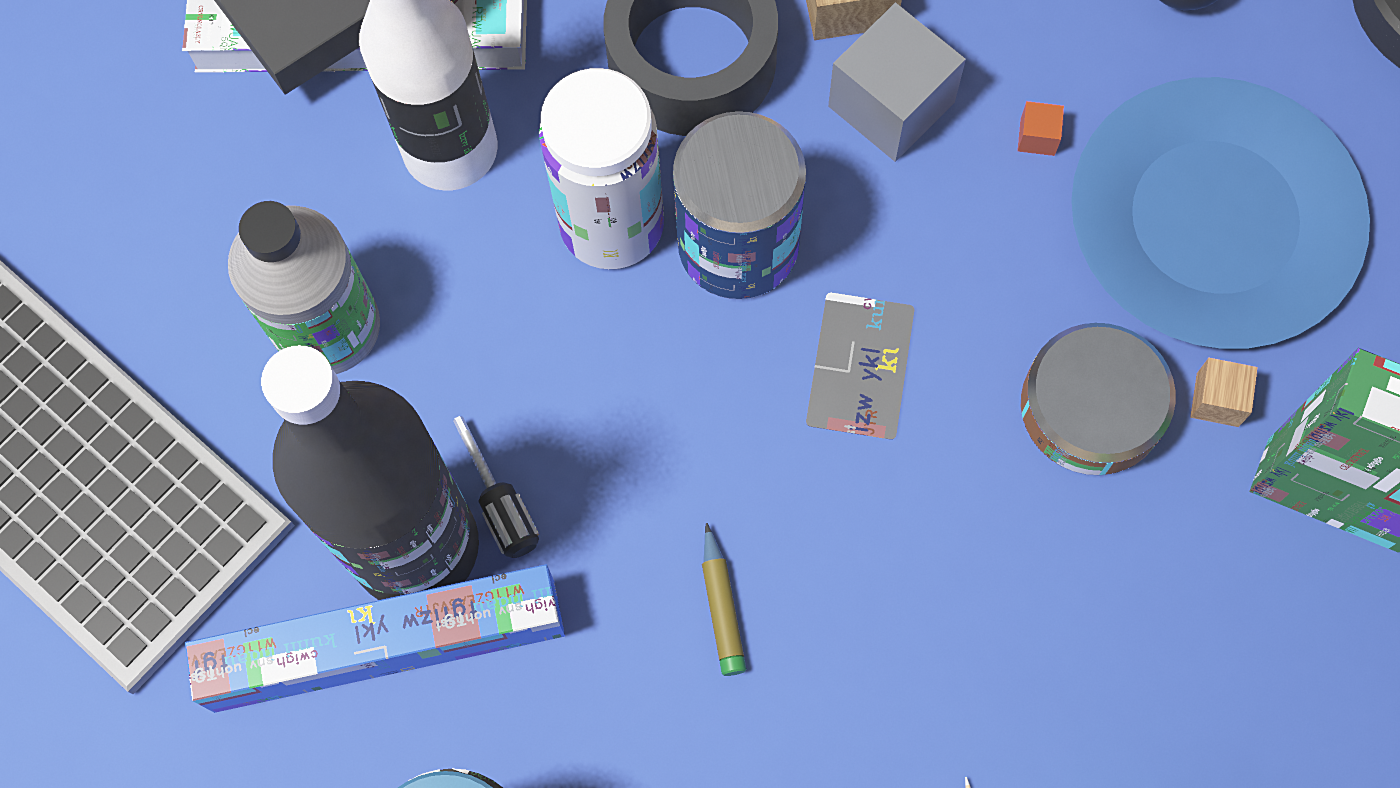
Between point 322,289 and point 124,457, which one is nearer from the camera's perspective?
point 322,289

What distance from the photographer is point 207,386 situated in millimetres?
1086

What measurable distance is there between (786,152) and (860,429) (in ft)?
0.571

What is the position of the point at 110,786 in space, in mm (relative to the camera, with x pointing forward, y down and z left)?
(1013, 220, 330)

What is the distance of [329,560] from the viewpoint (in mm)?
1052

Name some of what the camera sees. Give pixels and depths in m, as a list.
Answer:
- can (1097, 398): 1.039 m
- screwdriver (501, 505): 1.037 m

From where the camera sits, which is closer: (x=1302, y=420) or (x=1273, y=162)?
(x=1302, y=420)

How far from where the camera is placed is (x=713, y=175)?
3.294ft

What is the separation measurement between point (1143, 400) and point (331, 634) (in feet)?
1.561

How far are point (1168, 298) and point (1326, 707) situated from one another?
0.830 feet

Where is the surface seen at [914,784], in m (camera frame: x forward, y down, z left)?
(1.007, 0.217, -0.119)

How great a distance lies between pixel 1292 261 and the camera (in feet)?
3.594

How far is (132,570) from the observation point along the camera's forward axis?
1.036m

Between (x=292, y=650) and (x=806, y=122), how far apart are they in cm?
44.9

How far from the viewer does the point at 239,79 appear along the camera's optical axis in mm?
1150

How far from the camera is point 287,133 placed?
1138 mm

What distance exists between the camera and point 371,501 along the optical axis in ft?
2.801
